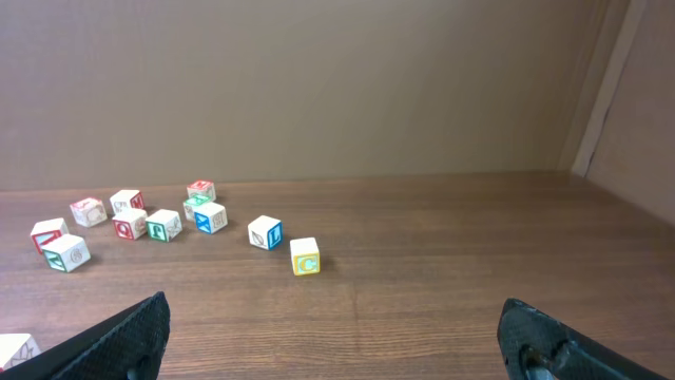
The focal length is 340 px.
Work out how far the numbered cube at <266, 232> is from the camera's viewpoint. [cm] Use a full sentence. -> The numbered cube at <266, 232> appears at a camera distance of 42.4 centimetres.
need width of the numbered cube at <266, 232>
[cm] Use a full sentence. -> Measured across, the numbered cube at <266, 232> comes to 4.1 centimetres.
